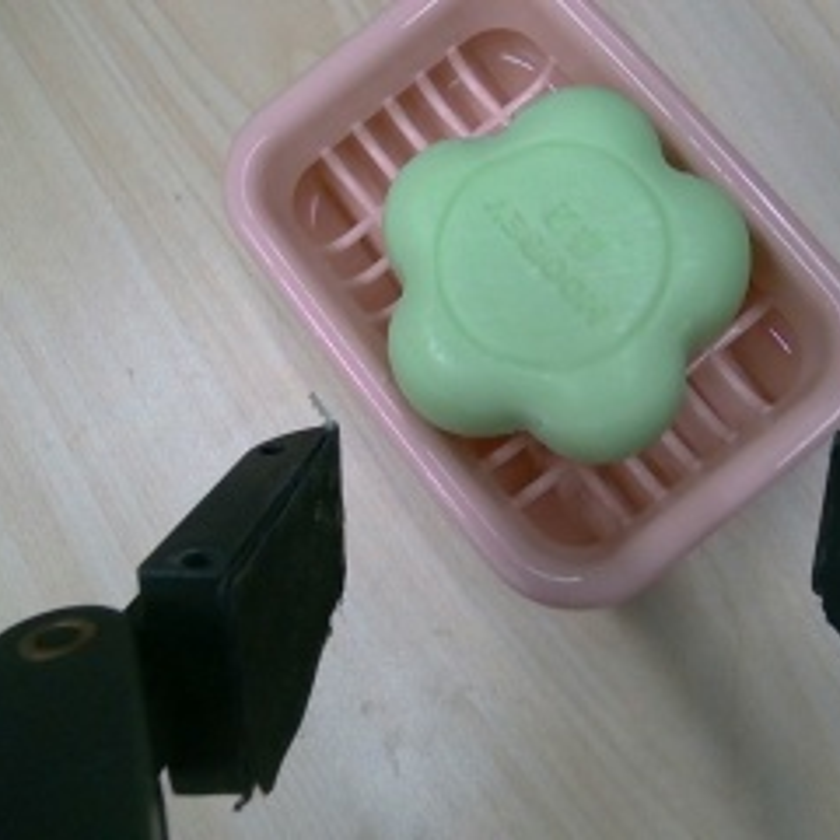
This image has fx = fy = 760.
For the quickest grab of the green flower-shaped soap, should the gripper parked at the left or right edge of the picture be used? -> right
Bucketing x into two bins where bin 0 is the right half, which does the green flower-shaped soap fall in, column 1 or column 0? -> column 0
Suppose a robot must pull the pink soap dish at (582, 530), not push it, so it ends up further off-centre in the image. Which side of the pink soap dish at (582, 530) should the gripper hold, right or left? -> right
